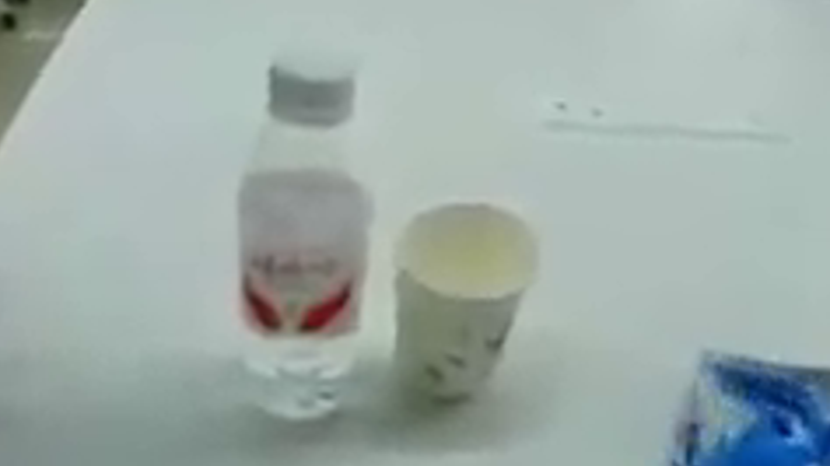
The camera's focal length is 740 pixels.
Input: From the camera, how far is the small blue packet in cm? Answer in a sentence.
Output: In camera coordinates, the small blue packet has a depth of 32.5 cm.
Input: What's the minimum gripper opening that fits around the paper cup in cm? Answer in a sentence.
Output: In reality, the paper cup is 5.6 cm wide.
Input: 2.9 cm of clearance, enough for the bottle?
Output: No.
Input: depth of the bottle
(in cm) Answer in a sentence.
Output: From the lens, the bottle is about 27.9 cm away.
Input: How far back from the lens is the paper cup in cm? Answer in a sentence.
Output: Looking through the camera, the paper cup is about 33.7 cm away.
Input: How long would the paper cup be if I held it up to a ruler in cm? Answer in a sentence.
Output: The span of the paper cup along its longest direction is 9.6 cm.
